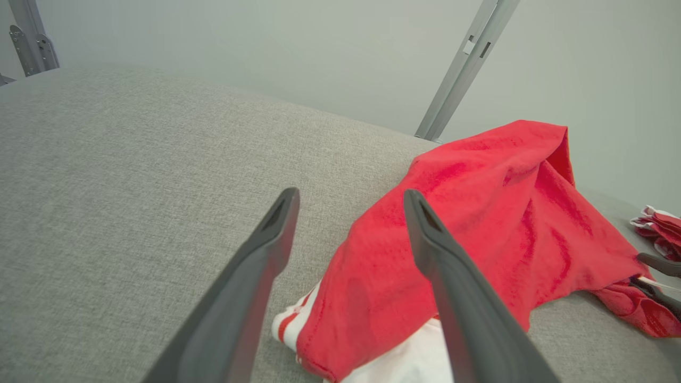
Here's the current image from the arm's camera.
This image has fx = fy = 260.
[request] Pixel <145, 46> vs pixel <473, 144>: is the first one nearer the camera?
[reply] No
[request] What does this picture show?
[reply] It shows a gripper's view of a rumpled red cloth with white and striped parts lying on a grey surface.
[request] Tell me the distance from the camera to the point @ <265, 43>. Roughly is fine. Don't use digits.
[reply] Fifty-nine centimetres
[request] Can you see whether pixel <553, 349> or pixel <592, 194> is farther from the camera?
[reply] Pixel <592, 194>
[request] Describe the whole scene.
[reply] A bright red cloth lies crumpled on a grey, fabric-like surface, with some white and red-striped material showing beneath it. Two dark gripper fingers reach in from the bottom, and another dark gripper is partly visible at the right edge near a second bundle of red and white cloth. Behind the surface is a plain pale background with metal posts.
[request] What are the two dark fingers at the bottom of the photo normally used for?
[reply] Gripping and picking up objects.
